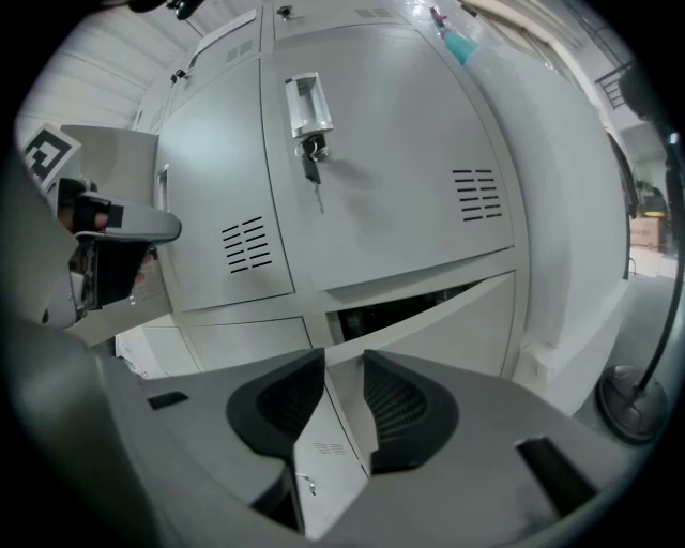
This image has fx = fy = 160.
Estimate the real-world distance between the spot at x=353, y=198 and the spot at x=426, y=130. Answer in centimetres. Answer in a sentence. That's roughly 12.4 cm.
Estimate the distance between the camera and the closed doors at pixel x=313, y=162. Answer in centimetres. Answer in a sentence. I'd say 11.6 cm.
Let me know the depth of the spot at x=362, y=217. Answer in centimetres. Answer in a sentence. I'd say 15.2 cm.
What depth would a depth sensor at the camera report for the spot at x=353, y=198? Answer in centimetres. Tell me briefly. Depth: 15.0 cm.
Please verify whether the lens is less than 30 cm from the spot at x=303, y=206. True or false? True.
